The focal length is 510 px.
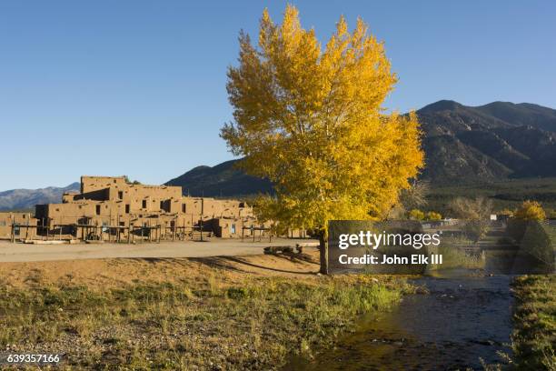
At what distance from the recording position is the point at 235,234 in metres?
74.7

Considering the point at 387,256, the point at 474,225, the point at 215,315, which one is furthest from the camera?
the point at 474,225

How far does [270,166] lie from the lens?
24109mm

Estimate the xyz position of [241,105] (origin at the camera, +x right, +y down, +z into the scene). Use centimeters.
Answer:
(-178, -385, 2453)

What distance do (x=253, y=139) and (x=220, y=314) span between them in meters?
9.39

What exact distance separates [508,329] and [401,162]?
13.7 m

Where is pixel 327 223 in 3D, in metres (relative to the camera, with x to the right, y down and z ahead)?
(2.33, 1.77, 23.84)

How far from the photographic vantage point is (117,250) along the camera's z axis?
40.3 meters

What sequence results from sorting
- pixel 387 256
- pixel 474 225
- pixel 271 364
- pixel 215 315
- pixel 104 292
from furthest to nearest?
pixel 474 225
pixel 387 256
pixel 104 292
pixel 215 315
pixel 271 364

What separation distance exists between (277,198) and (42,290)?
11095 millimetres

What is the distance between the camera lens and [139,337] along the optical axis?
1438 cm

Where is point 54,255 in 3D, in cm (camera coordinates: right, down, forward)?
(-1478, 459, 3344)

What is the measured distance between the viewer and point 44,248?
40812mm

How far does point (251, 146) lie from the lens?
2423 centimetres

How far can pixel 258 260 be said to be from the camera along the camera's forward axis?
96.4 ft

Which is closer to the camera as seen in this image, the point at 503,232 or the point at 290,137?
the point at 290,137

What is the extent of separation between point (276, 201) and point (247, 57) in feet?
23.4

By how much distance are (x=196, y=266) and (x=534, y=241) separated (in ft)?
113

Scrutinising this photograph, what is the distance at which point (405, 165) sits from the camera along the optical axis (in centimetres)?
2928

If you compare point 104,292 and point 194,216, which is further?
point 194,216

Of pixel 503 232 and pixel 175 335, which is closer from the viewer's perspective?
pixel 175 335

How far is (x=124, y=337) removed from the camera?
14.2 m

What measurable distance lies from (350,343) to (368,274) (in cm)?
1475
